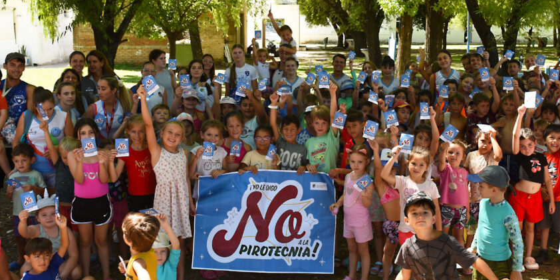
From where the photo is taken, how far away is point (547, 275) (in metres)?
5.84

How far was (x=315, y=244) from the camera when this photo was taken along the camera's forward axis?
5.97 meters

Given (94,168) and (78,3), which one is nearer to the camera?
(94,168)

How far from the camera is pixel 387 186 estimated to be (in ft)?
18.0

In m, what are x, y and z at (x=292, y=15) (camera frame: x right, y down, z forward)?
(1.11, -10.47, 50.67)

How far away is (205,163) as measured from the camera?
20.4 feet

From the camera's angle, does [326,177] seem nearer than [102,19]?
Yes

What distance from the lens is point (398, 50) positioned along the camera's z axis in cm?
1826

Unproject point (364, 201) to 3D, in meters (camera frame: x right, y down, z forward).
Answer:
(0.78, 0.57, 5.52)

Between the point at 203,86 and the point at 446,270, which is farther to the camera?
the point at 203,86

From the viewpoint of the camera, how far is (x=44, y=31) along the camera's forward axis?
56.4 feet

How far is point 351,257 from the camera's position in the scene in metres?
5.77

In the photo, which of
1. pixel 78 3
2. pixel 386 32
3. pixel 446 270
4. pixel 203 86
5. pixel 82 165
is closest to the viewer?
pixel 446 270

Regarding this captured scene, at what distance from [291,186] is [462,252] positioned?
2353 mm

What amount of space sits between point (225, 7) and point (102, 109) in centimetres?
1422

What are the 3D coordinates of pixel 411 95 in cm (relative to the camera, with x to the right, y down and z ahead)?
(171, -58, 775)

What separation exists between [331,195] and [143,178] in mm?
1834

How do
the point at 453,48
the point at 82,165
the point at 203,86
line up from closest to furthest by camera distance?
1. the point at 82,165
2. the point at 203,86
3. the point at 453,48

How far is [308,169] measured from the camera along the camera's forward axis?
597cm

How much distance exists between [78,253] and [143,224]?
5.62ft

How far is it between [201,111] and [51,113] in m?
1.98

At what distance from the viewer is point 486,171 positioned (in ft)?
15.1

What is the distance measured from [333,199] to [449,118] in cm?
208
